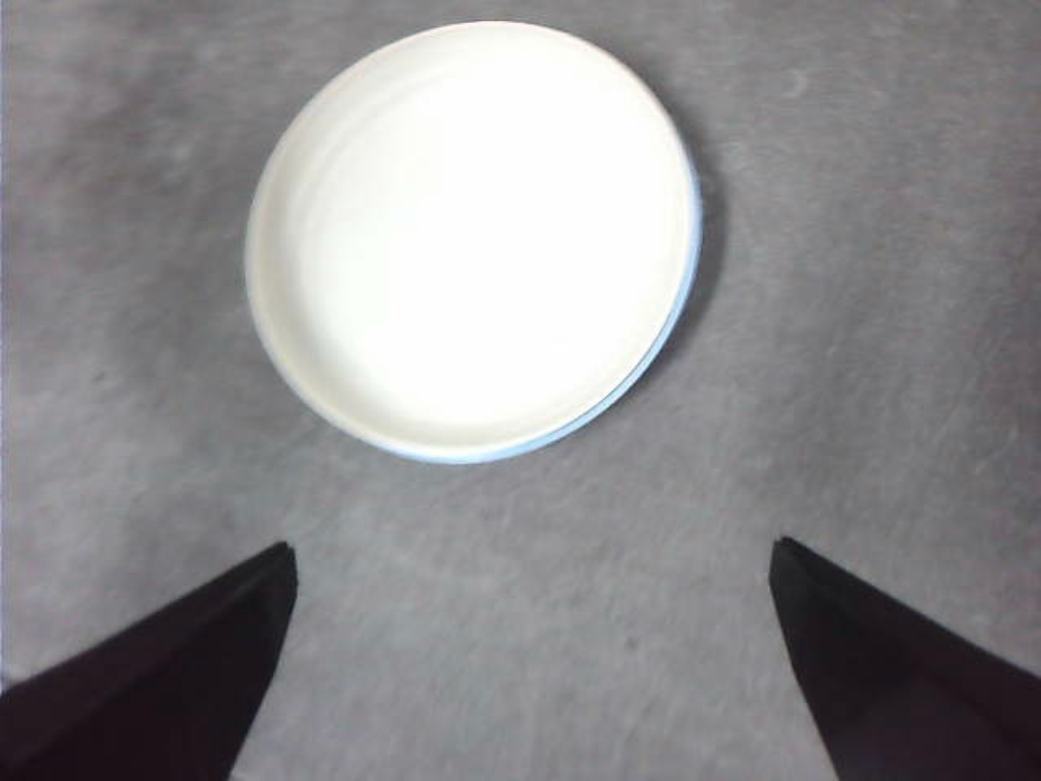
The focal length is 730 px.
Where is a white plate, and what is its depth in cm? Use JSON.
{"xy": [475, 231], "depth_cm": 35.7}
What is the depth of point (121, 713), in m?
0.079
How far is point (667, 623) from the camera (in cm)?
29.9
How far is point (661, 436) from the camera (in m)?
0.317
